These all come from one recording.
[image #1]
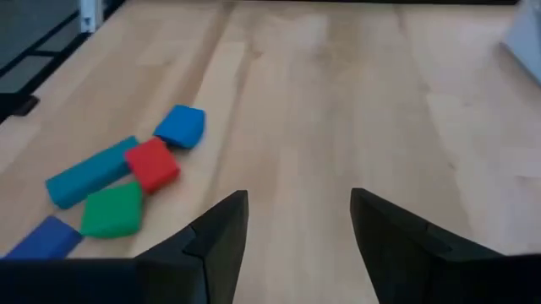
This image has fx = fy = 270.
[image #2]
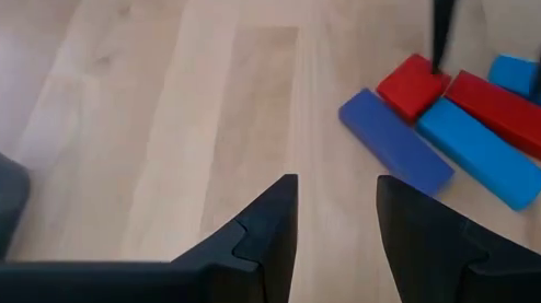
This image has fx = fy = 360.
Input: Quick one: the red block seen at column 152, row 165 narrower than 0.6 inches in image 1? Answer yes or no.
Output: No
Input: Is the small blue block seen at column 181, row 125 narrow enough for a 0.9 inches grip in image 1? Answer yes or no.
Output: No
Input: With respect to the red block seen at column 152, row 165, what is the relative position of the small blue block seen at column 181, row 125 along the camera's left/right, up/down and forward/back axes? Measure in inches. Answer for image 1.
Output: 0.6 inches to the right, 1.3 inches up and 0.9 inches forward
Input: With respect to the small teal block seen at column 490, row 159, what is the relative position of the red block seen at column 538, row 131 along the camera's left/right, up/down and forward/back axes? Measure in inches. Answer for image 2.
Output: 1.2 inches to the right, 0.6 inches up and 0.2 inches forward
